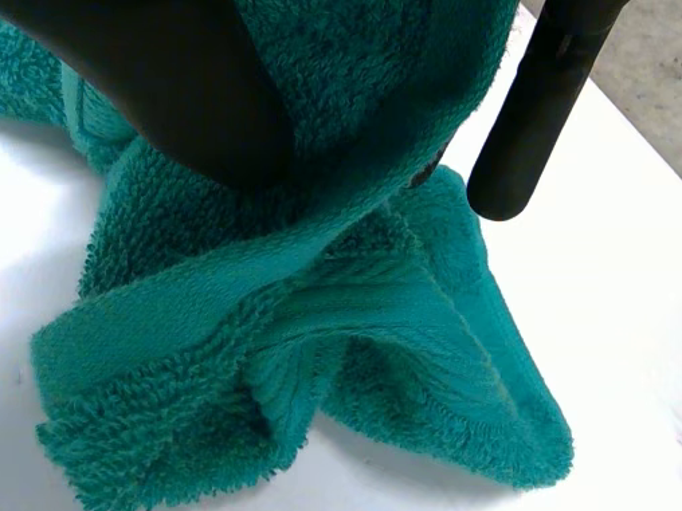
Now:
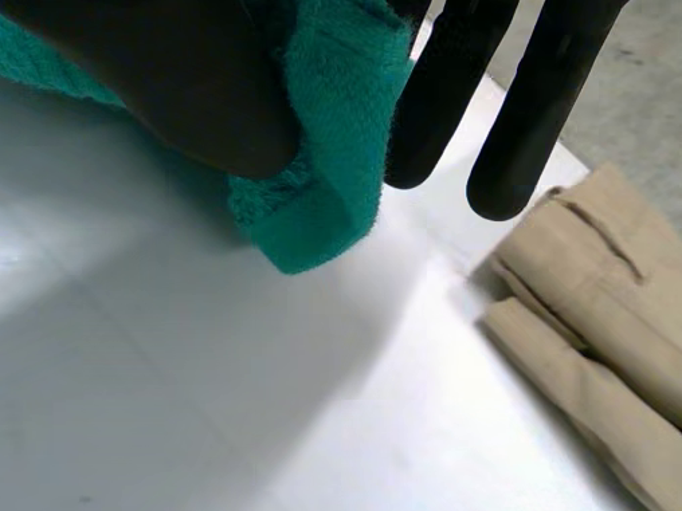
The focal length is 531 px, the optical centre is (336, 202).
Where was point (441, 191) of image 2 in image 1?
[663, 350]
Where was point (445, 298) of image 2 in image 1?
[674, 478]
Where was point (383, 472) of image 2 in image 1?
out of view
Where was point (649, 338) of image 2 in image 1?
out of view
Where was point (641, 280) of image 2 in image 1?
out of view
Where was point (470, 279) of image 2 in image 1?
out of view
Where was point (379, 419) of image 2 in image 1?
out of view
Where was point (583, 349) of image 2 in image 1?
out of view
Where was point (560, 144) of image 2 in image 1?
out of view
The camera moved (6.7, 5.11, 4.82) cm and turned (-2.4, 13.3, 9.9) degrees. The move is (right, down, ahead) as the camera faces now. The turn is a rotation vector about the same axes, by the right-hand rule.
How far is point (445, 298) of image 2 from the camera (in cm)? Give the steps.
In image 1: (674, 478)
Lens distortion: small
Without the rotation = (674, 478) rotated by (2.4, -13.3, -9.9) degrees = (551, 377)
Parallax in x = 551 - 445 = 106 px
Pixels from centre = 551 - 336 = 215 px
Depth = (focal length * move right - pixels from centre * move ahead) / parallax = (531 * 6.7 - 215 * 4.82) / 106 = (3557.7 - 1036.3) / 106 = 2521.4 / 106 = 23.8 cm
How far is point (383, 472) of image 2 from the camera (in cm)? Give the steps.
In image 1: out of view, so can't triangulate
Depth by eye ~ 15.8 cm
